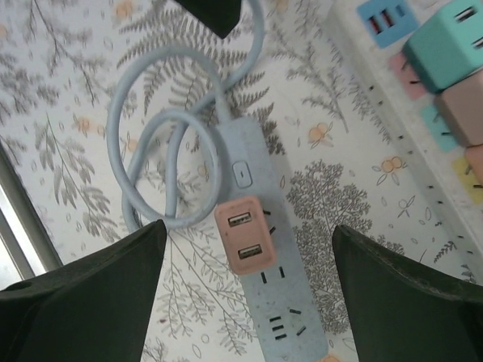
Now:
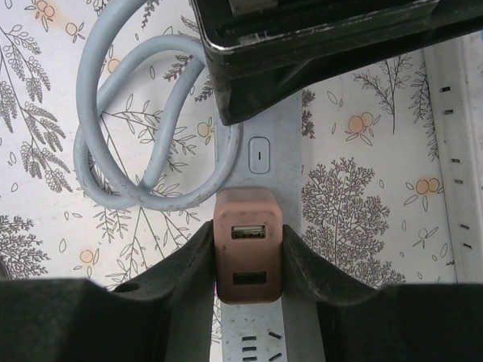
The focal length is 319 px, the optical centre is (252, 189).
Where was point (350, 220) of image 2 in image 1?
[336, 209]
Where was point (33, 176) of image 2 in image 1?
[94, 235]
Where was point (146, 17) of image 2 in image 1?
[146, 108]
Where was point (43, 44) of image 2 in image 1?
[85, 146]
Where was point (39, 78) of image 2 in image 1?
[86, 168]
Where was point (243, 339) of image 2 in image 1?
[270, 321]
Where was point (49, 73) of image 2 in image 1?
[92, 163]
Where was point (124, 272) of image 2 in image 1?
[170, 293]
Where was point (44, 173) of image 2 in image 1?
[101, 231]
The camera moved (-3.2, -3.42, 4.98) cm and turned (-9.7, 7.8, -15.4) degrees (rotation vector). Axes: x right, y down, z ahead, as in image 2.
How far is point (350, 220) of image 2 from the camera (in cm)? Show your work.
In image 1: (336, 209)
Lens distortion: small
With the camera's turn undone = (336, 209) rotated by (9.7, -7.8, 15.4) degrees = (290, 171)
Disparity in x = 290 - 350 = -60 px
Pixels from centre = 290 - 252 = 38 px
Depth = (focal length * move right - pixels from centre * move ahead) / disparity = (319 * (-3.2) - 38 * 4.98) / (-60) = (-1020.8 - 189.24) / (-60) = -1210.04 / (-60) = 20.2 cm
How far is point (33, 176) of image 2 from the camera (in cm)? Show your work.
In image 1: (94, 235)
Lens distortion: small
With the camera's turn undone = (94, 235) rotated by (9.7, -7.8, 15.4) degrees = (36, 129)
Disparity in y = 129 - 176 = -47 px
Pixels from centre = 129 - 189 = -60 px
Depth = (focal length * move down - pixels from centre * move ahead) / disparity = (319 * (-3.42) - (-60) * 4.98) / (-47) = (-1090.98 - (-298.8)) / (-47) = -792.18 / (-47) = 16.9 cm
